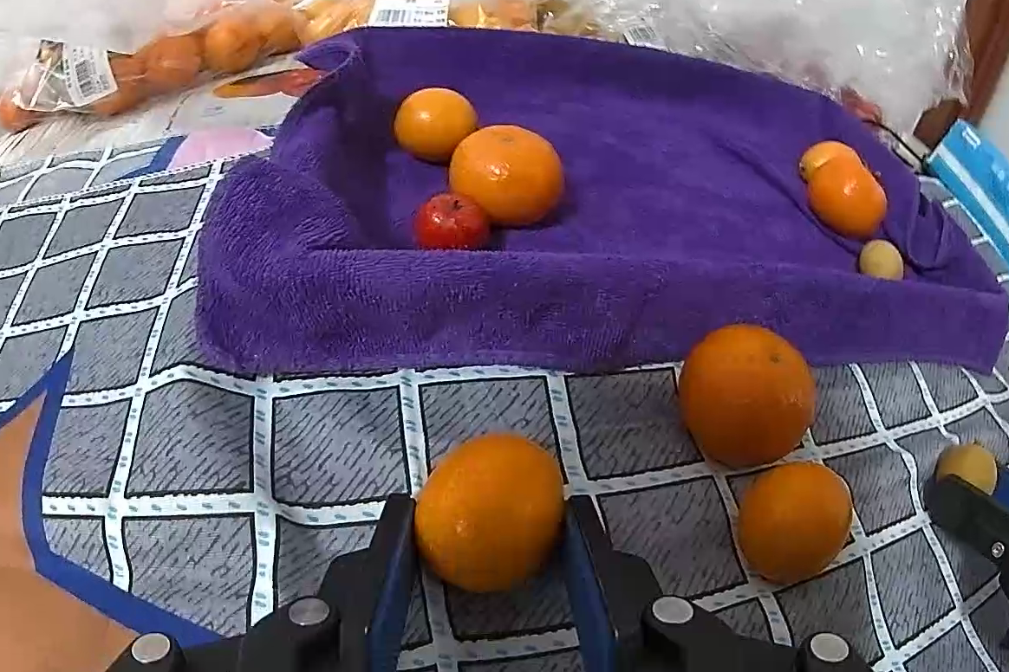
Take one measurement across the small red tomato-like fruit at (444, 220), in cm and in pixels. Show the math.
Physical size ≈ 2.4 cm
Edge pixels: (413, 220), (488, 220)
Size in pixels = 488 - 413 = 75 px
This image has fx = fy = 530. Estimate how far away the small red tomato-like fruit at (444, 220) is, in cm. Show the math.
Depth = focal length * physical size / size in pixels = 530 * 2.4 / 75 = 17.0 cm
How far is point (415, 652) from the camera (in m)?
0.105
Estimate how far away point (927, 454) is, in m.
0.155
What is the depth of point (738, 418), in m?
0.129
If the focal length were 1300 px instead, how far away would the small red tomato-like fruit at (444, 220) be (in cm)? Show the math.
Depth = focal length * physical size / size in pixels = 1300 * 2.4 / 75 = 41.6 cm
